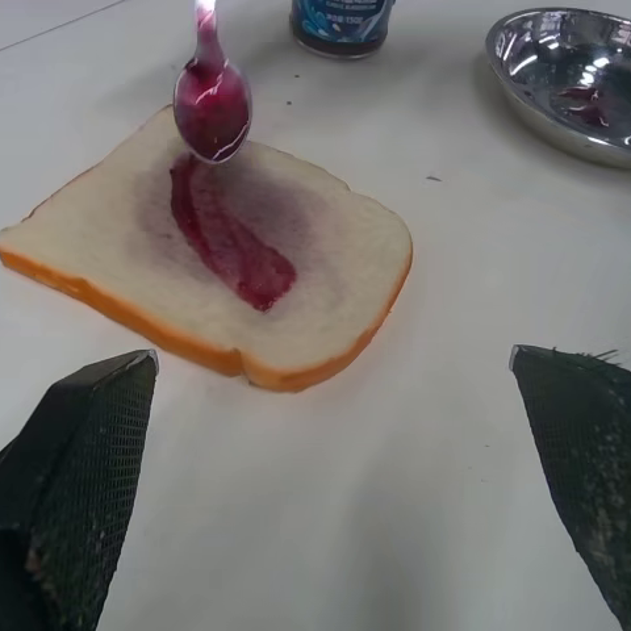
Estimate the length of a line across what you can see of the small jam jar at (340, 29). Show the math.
Physical span ≈ 5.5 cm
Endpoints: (291, 29), (387, 29)
Apparent span = 387 − 291 = 96 px
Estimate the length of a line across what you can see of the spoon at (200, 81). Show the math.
Physical span ≈ 2.4 cm
Endpoints: (176, 81), (246, 81)
Apparent span = 246 − 176 = 70 px
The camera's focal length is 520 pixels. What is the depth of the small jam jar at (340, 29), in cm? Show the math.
Depth = focal length × physical span ÷ apparent span = 520 × 5.5 ÷ 96 = 29.8 cm
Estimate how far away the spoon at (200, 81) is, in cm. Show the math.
Depth = focal length × physical span ÷ apparent span = 520 × 2.4 ÷ 70 = 17.8 cm
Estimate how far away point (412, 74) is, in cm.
30.1
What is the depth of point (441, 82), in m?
0.30
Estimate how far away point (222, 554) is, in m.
0.14
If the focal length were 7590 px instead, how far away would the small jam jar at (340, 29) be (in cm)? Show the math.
Depth = focal length × physical span ÷ apparent span = 7590 × 5.5 ÷ 96 = 434.8 cm
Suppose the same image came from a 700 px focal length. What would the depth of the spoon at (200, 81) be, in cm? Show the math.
Depth = focal length × physical span ÷ apparent span = 700 × 2.4 ÷ 70 = 24.0 cm
